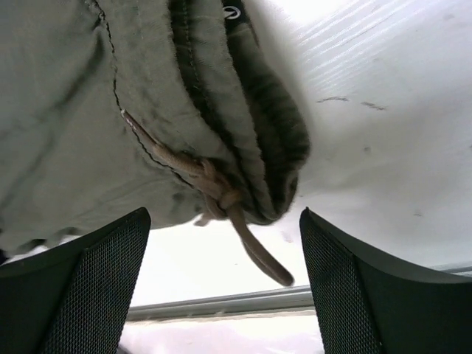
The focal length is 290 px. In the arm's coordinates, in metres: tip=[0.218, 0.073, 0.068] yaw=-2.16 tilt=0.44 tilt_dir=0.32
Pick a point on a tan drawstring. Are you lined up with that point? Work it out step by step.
Tan drawstring: pixel (222, 197)
Where the gripper would land: (224, 213)
Offset right in the image ≈ -0.001 m
Offset up in the image ≈ 0.012 m
Image right, in the arm's axes = (cos(yaw), sin(yaw)) = (cos(-2.16), sin(-2.16)) = (-0.556, -0.831)
Image up, in the arm's axes = (-sin(yaw), cos(yaw)) = (0.831, -0.556)
Move = offset right · image right + offset up · image up = -0.001 · (-0.556, -0.831) + 0.012 · (0.831, -0.556) = (0.011, -0.006) m
Target = tip + move = (0.218, 0.073) + (0.011, -0.006) = (0.229, 0.067) m
Distance to move = √(0.011² + (-0.006)²) = 0.013 m
Lined up (within 0.02 m)? 0.013 < 0.02, so yes
